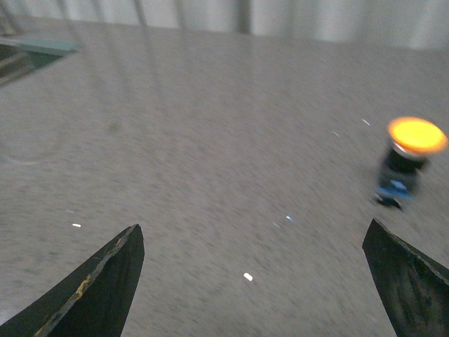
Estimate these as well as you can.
- Which way should the end effector shift to line up with the yellow button, left or right?
- right
- How far in the gripper's pointing direction does the yellow button lie beyond the fingertips in inches? No need to be exact.
- around 5 in
